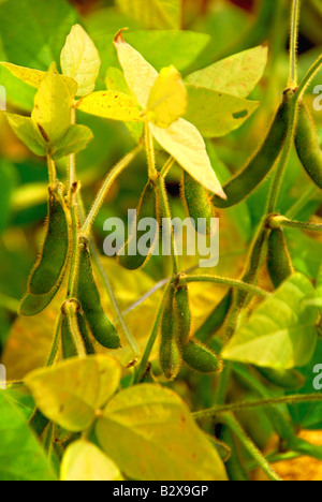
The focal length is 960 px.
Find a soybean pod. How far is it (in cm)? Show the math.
Location: (259, 159)
Edges: (225, 207), (292, 91)
Size in pixels = sqrt((292 - 225)^2 + (207 - 91)^2) = 134 px
True size: about 5.7 cm
Distance = focal length * true size / size in pixels = 960 * 5.7 / 134 = 40.8 cm
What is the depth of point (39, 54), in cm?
49.0
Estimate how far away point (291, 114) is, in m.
0.398
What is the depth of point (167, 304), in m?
0.397
